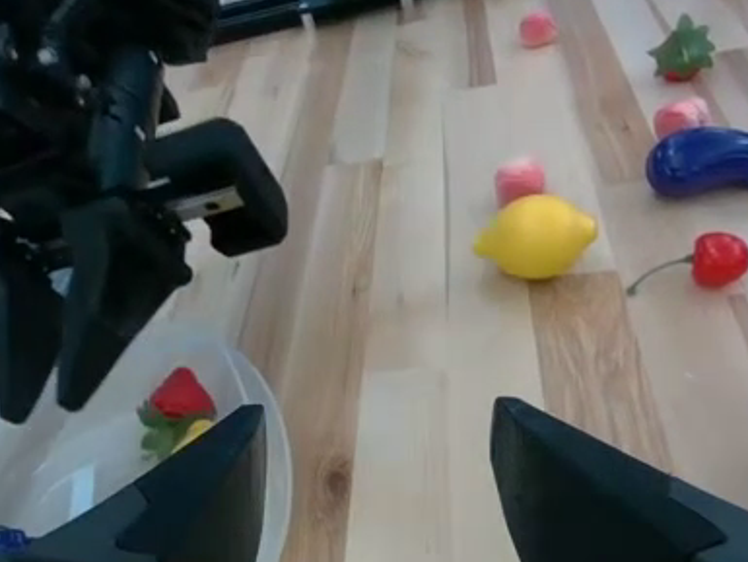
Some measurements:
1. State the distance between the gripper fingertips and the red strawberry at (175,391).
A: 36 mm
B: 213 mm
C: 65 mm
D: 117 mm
B
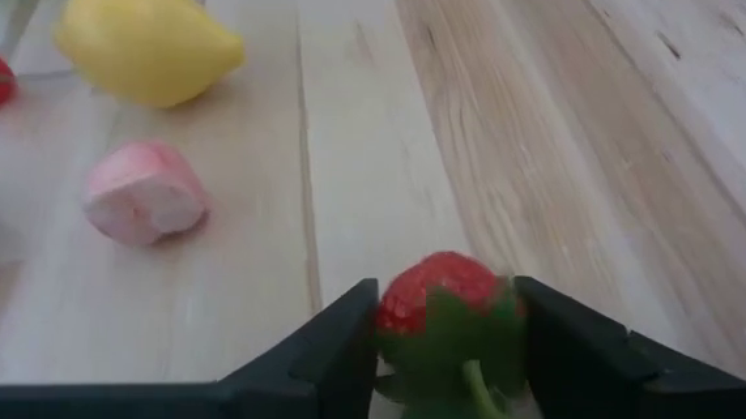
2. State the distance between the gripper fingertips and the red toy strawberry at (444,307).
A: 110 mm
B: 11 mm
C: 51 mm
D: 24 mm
D
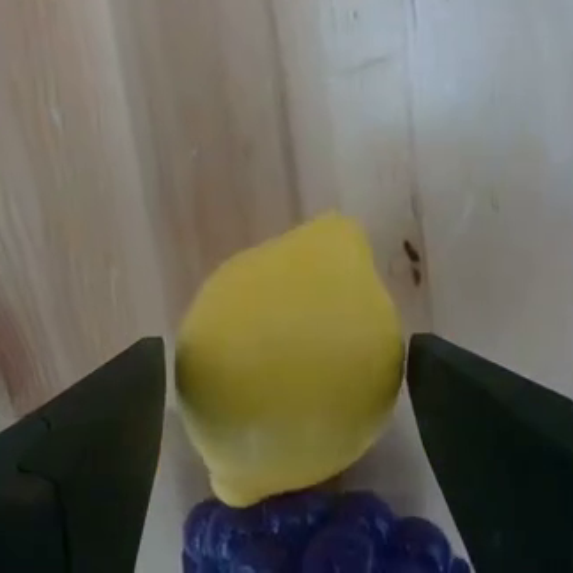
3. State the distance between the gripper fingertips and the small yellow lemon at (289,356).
15 mm
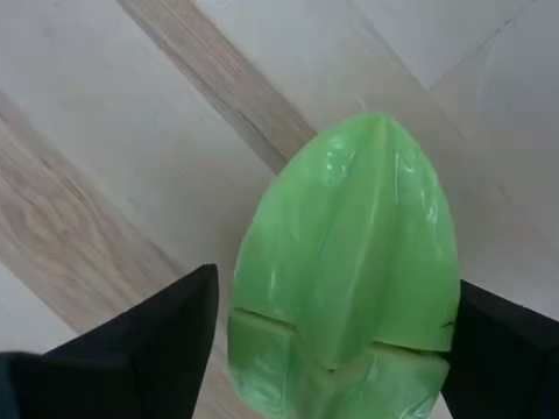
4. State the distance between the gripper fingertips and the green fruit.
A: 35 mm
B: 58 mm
A
